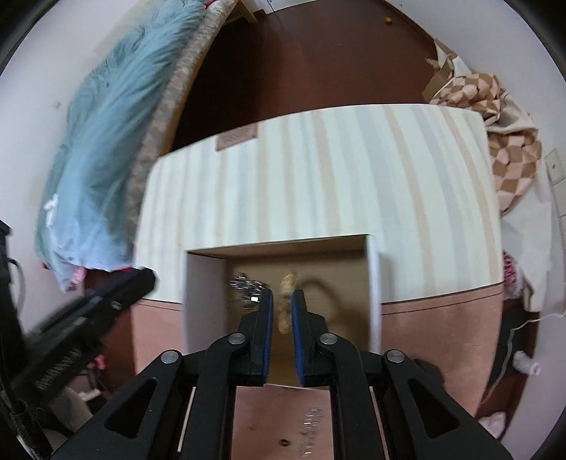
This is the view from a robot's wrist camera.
Where along the depth axis is pixel 259,94, counting from the camera? A rough figure will do.
It's roughly 913 mm from the lens.

How far into the scene is pixel 284,56, counting from the camera? A rough figure will do.
About 920 mm from the camera.

please estimate depth for pixel 437,223
A rough figure will do.
Maybe 185 mm.

What's the camera depth reading for pixel 180,92? A rough figure will do.
The depth is 510 mm.

Please report the distance between the lens and pixel 226,350. A rough figure will do.
I'd estimate 71 mm.

Quick one: pixel 165,280 or pixel 303,121, which is farther out from the camera?
Probably pixel 165,280.

